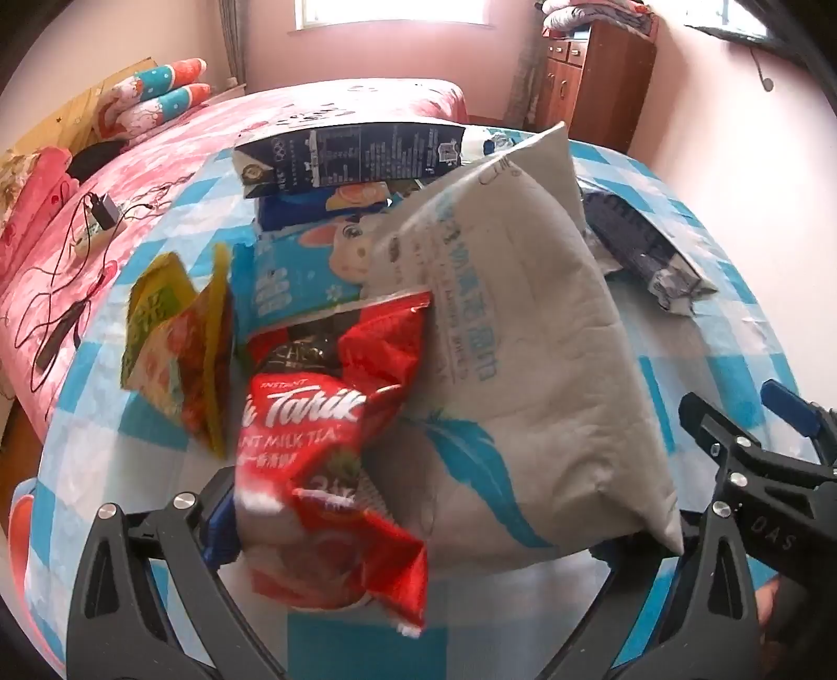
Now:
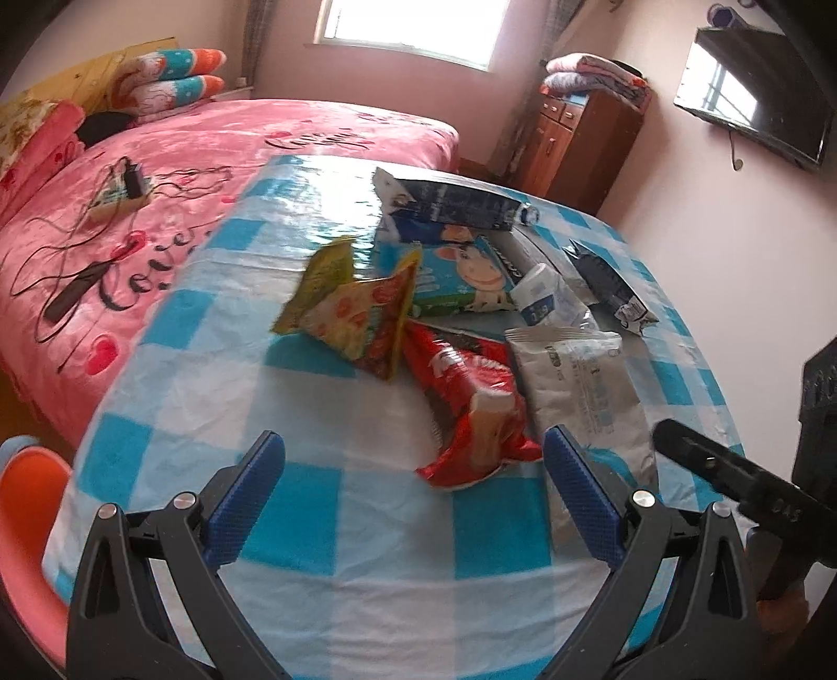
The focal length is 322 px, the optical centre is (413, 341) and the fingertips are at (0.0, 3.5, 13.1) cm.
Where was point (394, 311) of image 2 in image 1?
[198, 361]
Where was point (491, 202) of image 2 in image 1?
[407, 137]
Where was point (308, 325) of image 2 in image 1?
[134, 385]
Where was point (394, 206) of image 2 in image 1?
[249, 185]
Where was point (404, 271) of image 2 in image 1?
[199, 298]
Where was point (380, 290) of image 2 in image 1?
[173, 335]
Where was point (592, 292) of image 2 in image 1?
[610, 252]
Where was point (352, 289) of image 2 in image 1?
[156, 336]
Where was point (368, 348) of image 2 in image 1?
[181, 415]
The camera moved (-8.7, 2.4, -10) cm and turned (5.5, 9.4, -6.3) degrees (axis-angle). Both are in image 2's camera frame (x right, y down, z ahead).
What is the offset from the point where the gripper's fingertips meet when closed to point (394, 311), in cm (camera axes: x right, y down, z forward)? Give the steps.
In image 1: (198, 361)
Lens distortion: too large to triangulate
Estimated depth ≈ 18.6 cm
Right of the camera = (x − centre x) × depth ÷ focal length = (394 − 413) × 18.6 ÷ 322 = -1.1 cm
Down from the camera = (y − centre y) × depth ÷ focal length = (311 − 341) × 18.6 ÷ 322 = -1.7 cm
From the fingertips = (right, down, depth) − fingertips = (-1.1, -1.7, 18.6) − (0.0, 3.5, 13.1) = (-1.1, -5.2, 5.5) cm
Between the fingers? no
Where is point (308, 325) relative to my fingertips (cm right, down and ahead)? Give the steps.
In image 1: (134, 385)
Lens distortion: too large to triangulate
Estimated depth ≈ 18.2 cm
Right of the camera ≈ -6.2 cm
Down from the camera ≈ -1.0 cm
From the fingertips = (right, down, depth) − fingertips = (-6.2, -1.0, 18.2) − (0.0, 3.5, 13.1) = (-6.2, -4.5, 5.1) cm
Between the fingers? no
